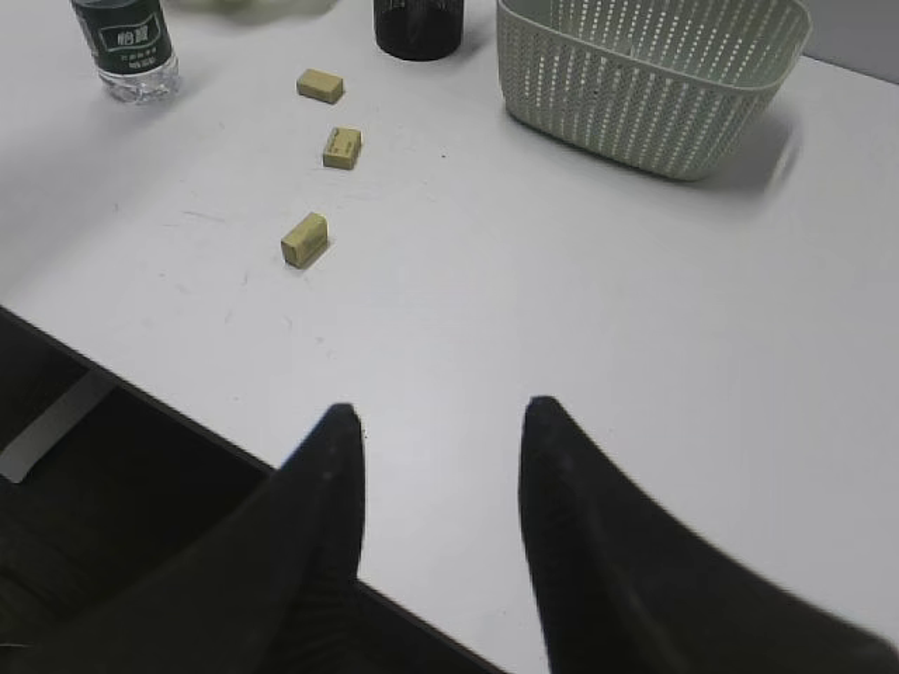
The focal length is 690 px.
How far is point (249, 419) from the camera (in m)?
0.378
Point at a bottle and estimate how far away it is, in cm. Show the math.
Position in the image: (127, 31)
Opposite edges: (93, 57), (167, 34)
Size in the image = √((167 − 93)² + (57 − 34)²) = 77 px
Actual size ≈ 5.6 cm
Depth = focal length × actual size ÷ size in the image = 690 × 5.6 ÷ 77 = 50.2 cm
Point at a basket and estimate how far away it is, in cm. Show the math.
Position in the image: (653, 84)
Opposite edges: (503, 89), (777, 89)
Size in the image = 777 − 503 = 274 px
Actual size ≈ 19.1 cm
Depth = focal length × actual size ÷ size in the image = 690 × 19.1 ÷ 274 = 48.1 cm
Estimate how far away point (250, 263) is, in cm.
44.7
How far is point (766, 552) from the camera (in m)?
0.342
